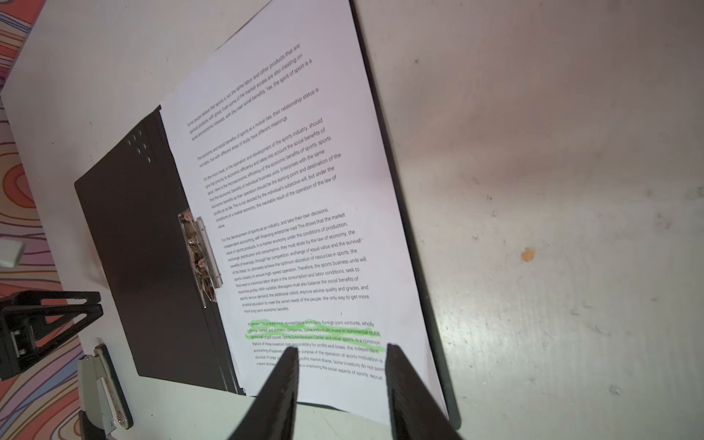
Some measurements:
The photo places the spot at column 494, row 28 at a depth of twelve centimetres.
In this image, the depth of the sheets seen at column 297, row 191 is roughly twenty centimetres.
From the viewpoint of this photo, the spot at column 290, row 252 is twenty-one centimetres away.
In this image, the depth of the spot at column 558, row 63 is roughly twelve centimetres.
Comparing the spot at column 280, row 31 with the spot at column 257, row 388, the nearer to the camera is the spot at column 280, row 31.
